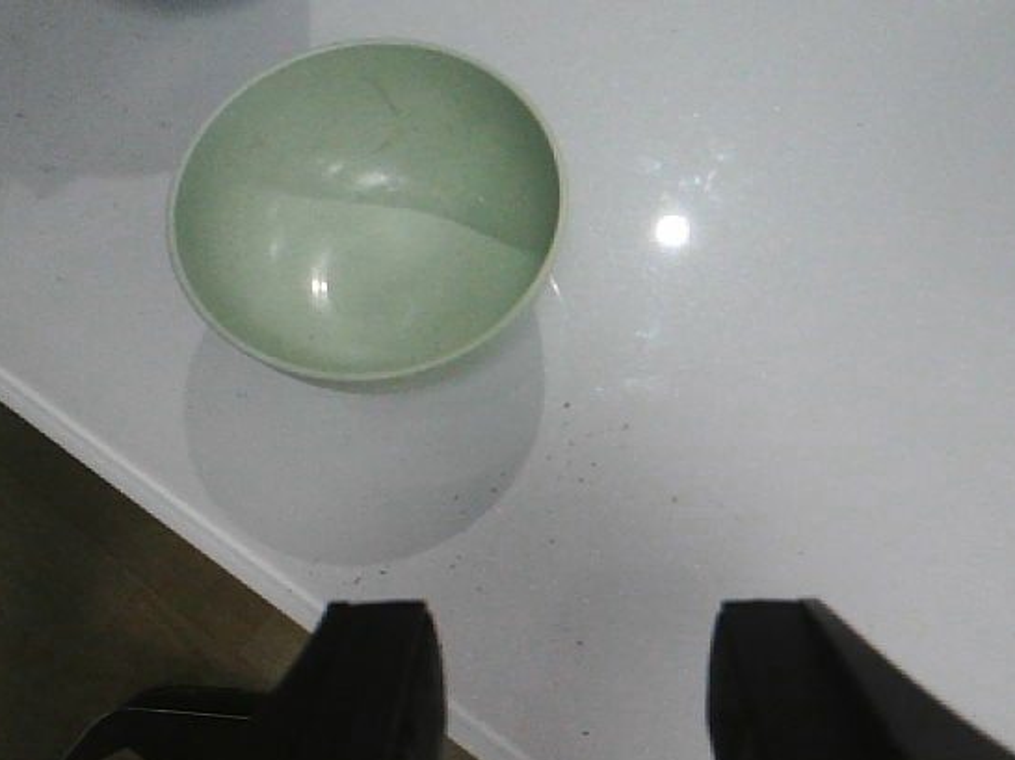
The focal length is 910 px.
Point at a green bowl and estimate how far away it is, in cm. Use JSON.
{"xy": [367, 203], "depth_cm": 36.2}
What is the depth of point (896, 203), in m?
0.382
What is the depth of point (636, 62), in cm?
40.7
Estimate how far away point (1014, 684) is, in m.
0.316
